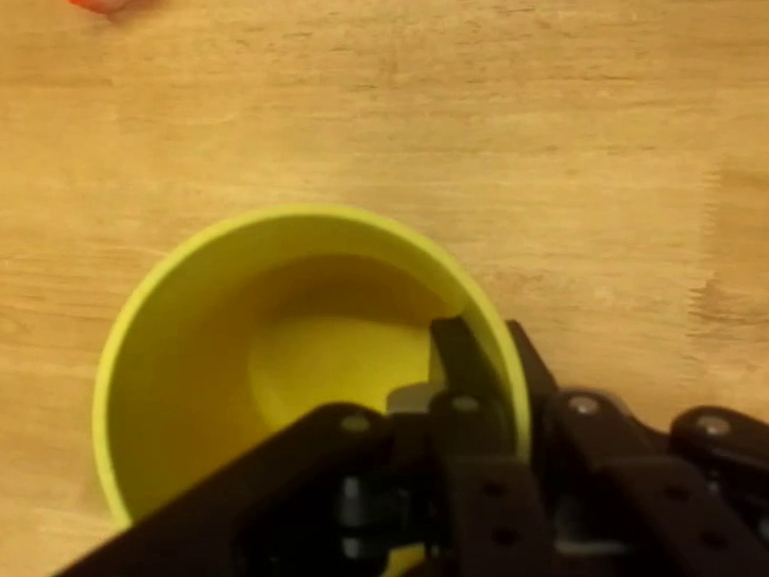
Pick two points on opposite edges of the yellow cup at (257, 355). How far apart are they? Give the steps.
Real size ≈ 8.0 cm
Endpoints: (96, 383), (498, 315)
Apparent size = √((498 − 96)² + (383 − 315)²) = 408 px
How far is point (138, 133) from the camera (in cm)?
38.4
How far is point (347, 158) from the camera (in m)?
0.356
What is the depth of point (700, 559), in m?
0.085
